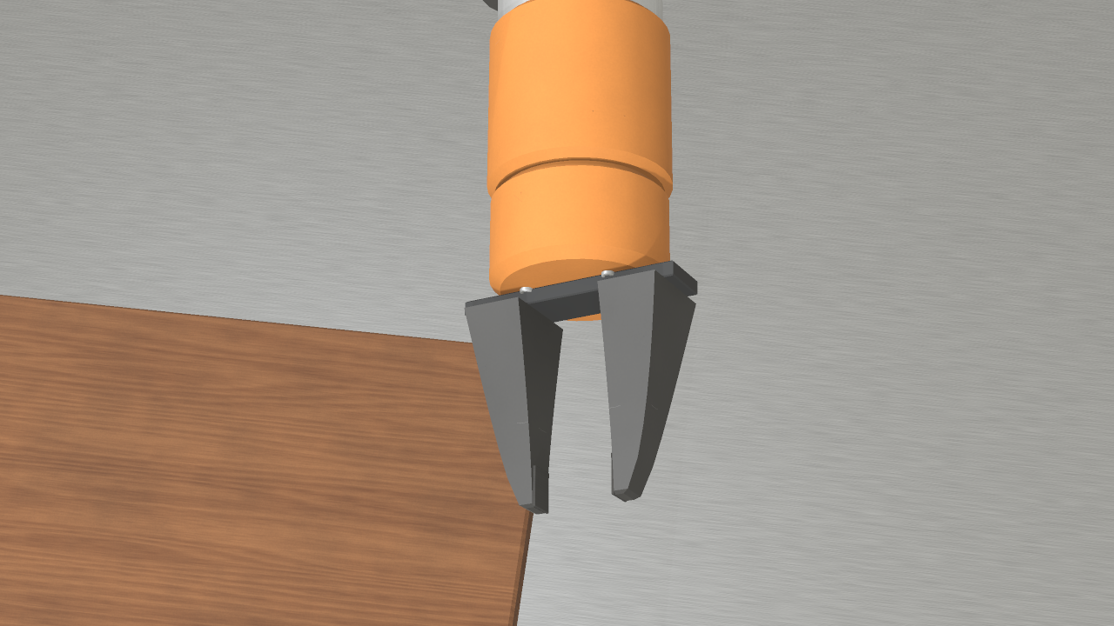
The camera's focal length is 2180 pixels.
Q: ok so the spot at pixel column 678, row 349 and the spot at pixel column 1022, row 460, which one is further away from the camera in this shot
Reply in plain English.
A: That would be the spot at pixel column 1022, row 460.
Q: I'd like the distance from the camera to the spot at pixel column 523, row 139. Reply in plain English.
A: It's roughly 81cm from the lens.
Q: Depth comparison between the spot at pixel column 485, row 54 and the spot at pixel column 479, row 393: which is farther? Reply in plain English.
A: The farther one is the spot at pixel column 485, row 54.
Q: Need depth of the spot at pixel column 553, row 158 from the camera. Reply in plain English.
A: 80cm, roughly.
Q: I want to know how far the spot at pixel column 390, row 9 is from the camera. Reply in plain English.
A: That's 213cm.
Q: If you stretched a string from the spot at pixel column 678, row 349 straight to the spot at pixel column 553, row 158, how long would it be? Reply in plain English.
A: Looks like 8cm.
